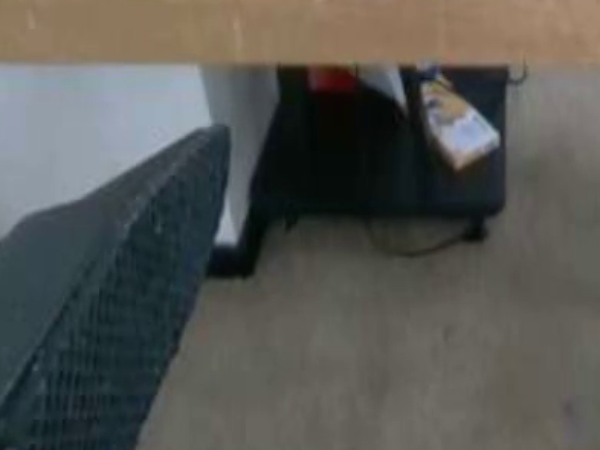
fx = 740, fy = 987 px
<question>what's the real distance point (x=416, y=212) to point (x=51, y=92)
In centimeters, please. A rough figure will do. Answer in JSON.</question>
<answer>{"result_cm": 54}</answer>
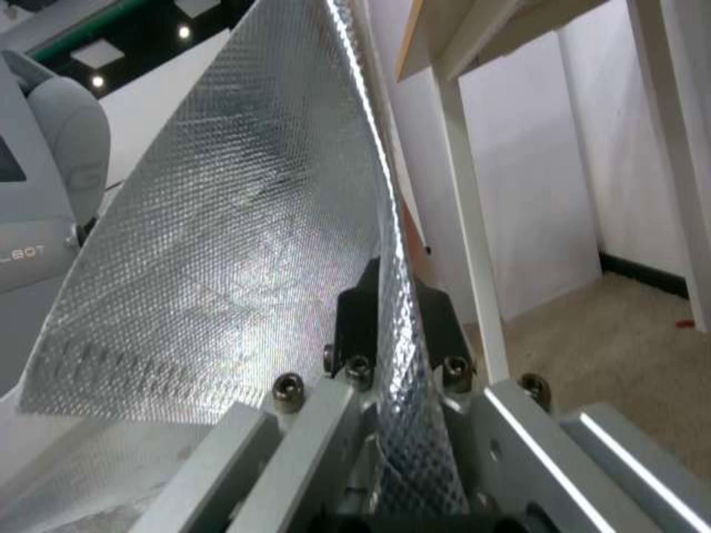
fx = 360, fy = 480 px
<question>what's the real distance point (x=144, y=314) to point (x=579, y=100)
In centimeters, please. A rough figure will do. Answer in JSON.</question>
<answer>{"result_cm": 141}</answer>
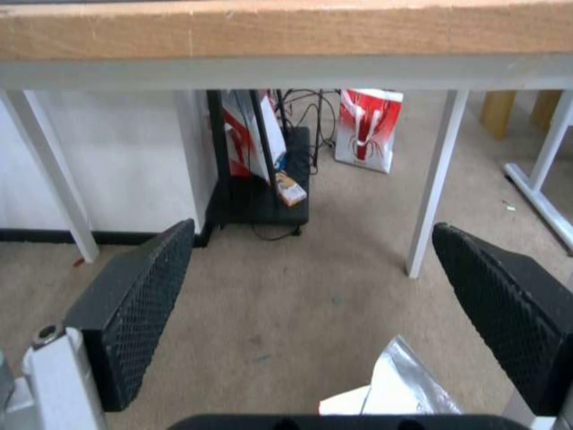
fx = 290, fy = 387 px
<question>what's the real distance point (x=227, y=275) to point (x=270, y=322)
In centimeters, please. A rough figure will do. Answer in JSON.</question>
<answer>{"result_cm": 23}</answer>
